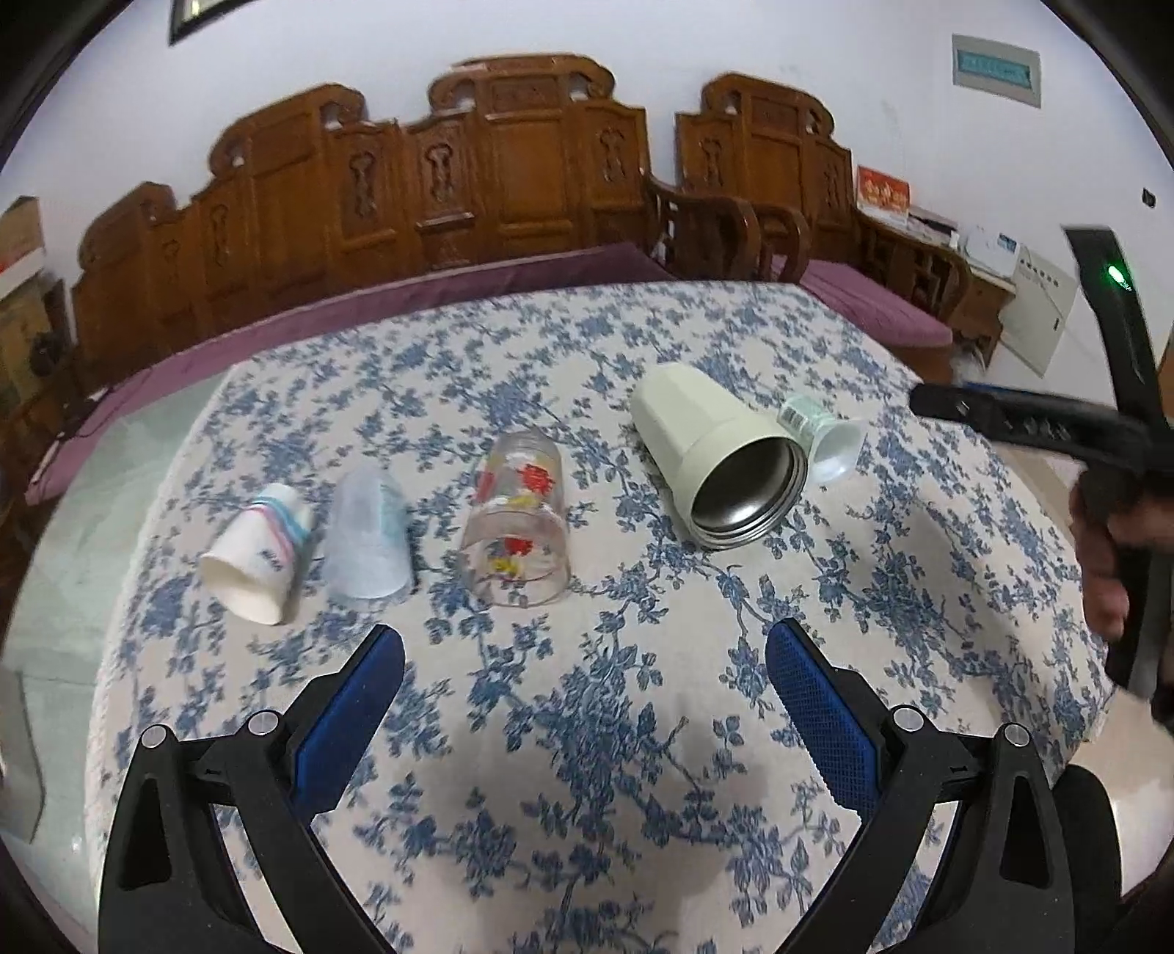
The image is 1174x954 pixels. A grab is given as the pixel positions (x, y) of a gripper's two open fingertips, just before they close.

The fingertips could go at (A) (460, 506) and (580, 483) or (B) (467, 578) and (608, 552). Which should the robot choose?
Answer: A

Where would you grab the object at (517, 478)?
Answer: [[466, 503], [582, 504]]

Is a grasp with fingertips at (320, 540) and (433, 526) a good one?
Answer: Yes

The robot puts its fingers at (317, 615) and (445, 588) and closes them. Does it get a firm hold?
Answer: No

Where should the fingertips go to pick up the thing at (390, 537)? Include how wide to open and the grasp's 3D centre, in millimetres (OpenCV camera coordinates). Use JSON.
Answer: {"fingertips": [[317, 553], [433, 521]], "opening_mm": 88, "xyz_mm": [-144, 26, 281]}

